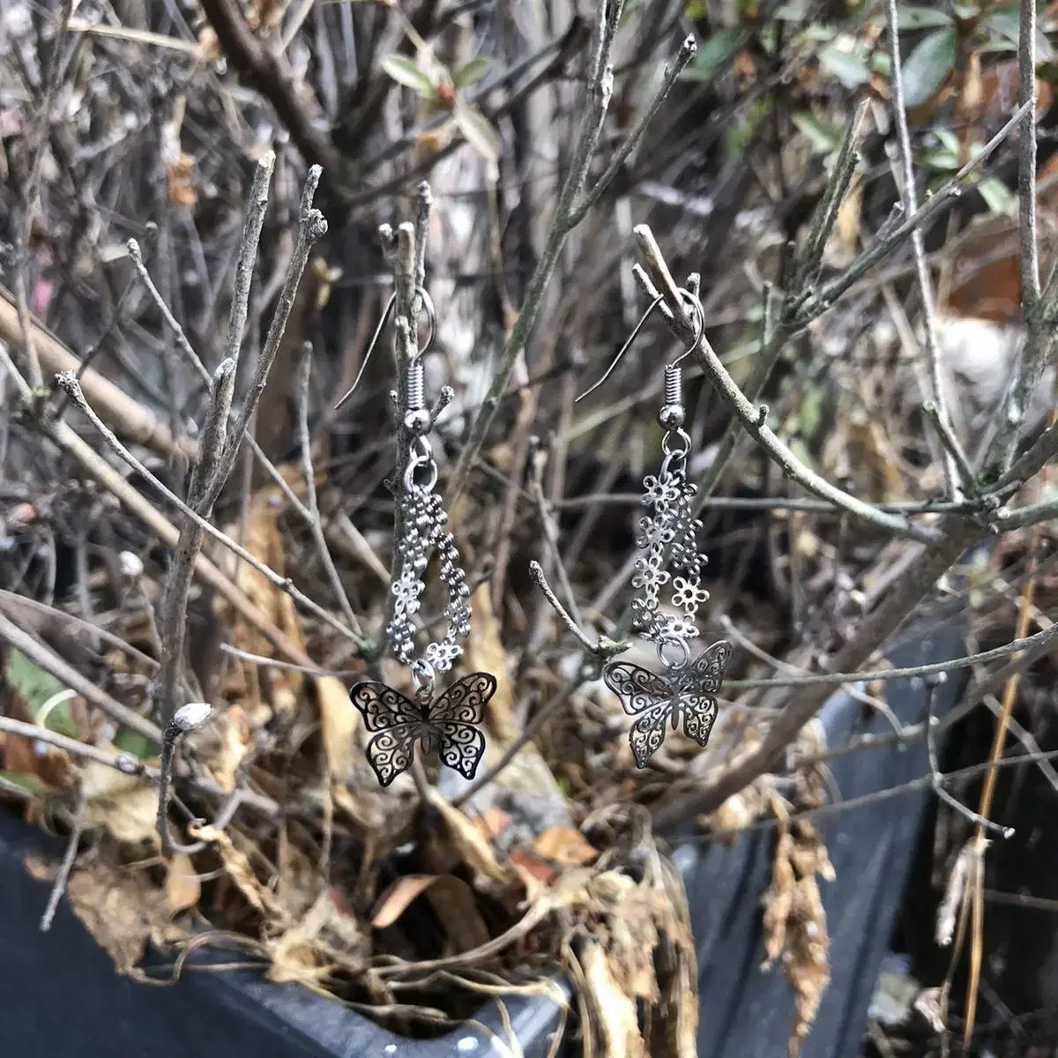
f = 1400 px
How far is the thin stem at 758,412 from me, looking through this camera?
[A] 185 millimeters
[B] 105 millimeters
[A] 185 millimeters
How far is the silver ear wire at 640,326 from me, looking through this camera?
[A] 179 millimeters
[B] 117 millimeters
[A] 179 millimeters
How far is the filigree butterfly pendant at 424,725 from me, looking through this camera?
[A] 200 millimeters
[B] 111 millimeters
[A] 200 millimeters
How far is the spot at pixel 91,907 from me, looking through this camera?
[A] 239 millimeters
[B] 130 millimeters
[C] 70 millimeters
[A] 239 millimeters
